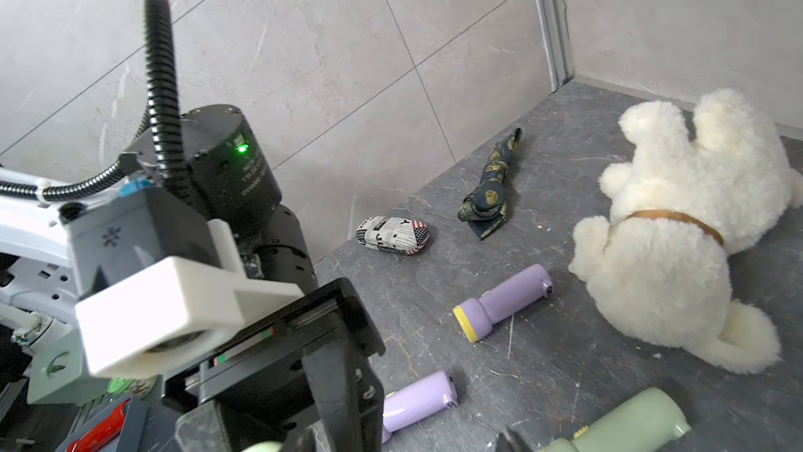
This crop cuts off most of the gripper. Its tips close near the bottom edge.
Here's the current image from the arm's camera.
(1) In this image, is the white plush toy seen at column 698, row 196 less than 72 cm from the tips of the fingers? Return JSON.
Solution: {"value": true}
